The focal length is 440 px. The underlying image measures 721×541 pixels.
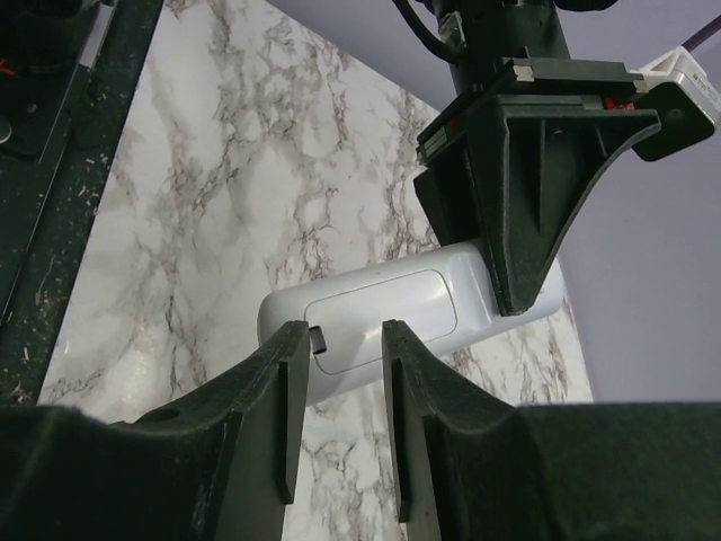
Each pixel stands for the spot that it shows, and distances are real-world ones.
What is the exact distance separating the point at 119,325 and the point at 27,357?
0.057m

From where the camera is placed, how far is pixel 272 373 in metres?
0.096

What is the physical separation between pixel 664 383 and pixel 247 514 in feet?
2.386

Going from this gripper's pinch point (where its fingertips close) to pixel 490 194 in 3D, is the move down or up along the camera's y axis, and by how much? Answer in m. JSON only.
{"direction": "up", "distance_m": 0.052}

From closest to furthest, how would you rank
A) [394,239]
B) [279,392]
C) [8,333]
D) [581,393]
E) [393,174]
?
[279,392], [8,333], [394,239], [393,174], [581,393]

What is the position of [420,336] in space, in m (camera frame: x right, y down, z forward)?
(0.023, 0.025, 0.175)

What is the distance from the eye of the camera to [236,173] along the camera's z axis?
0.432 metres

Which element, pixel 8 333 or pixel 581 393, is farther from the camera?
pixel 581 393

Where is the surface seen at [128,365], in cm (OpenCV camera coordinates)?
(-16.7, 6.6, 31.3)

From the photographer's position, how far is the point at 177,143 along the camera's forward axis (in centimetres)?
40.4

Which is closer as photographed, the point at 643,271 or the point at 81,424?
the point at 81,424

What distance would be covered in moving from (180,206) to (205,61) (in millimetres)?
182

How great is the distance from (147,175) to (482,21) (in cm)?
29.5

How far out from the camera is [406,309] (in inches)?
6.83

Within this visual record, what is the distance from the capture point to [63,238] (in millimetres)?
321

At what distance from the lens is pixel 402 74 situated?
707 mm

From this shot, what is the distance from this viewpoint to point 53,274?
0.308 m

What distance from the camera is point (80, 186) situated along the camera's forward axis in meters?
0.342

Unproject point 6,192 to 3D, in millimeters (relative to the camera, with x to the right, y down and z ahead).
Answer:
(-251, -57, 307)

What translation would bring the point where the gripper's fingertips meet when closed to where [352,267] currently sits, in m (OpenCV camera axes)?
(-0.006, -0.025, 0.331)

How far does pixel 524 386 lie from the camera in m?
0.593

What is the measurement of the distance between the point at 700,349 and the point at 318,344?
66.0 centimetres

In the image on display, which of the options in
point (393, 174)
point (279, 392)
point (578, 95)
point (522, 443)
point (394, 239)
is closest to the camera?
point (522, 443)

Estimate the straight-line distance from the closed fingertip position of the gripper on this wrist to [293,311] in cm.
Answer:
2.4

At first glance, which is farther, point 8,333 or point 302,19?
point 302,19

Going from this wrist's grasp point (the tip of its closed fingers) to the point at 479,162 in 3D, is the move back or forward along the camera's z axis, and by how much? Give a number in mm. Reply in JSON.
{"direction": "forward", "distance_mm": 36}

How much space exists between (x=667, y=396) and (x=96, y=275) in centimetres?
71.8
